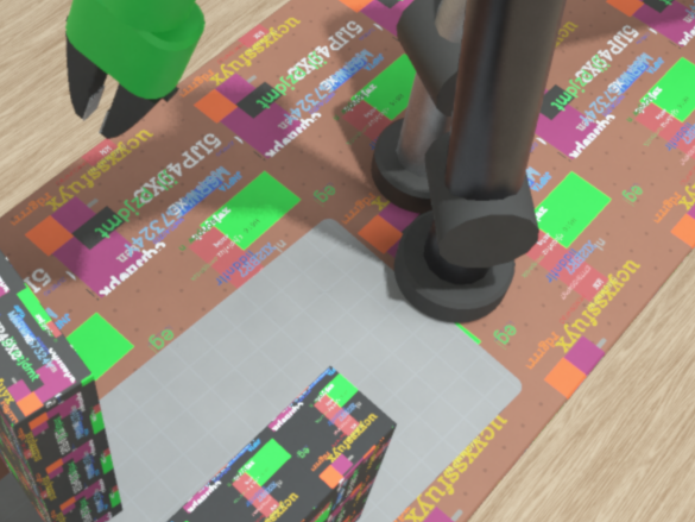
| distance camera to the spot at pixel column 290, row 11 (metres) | 1.174 |
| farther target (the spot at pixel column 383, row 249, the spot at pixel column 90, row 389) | spot at pixel column 383, row 249 |
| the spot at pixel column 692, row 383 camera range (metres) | 1.738 |
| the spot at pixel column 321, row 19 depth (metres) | 1.172 |
